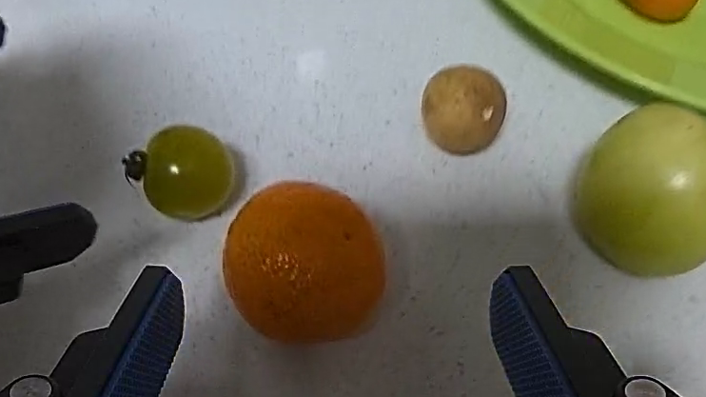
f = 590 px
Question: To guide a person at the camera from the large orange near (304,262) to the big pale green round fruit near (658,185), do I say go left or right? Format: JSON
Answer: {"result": "right"}

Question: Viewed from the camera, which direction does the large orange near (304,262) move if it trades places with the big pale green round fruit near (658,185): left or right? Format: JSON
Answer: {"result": "right"}

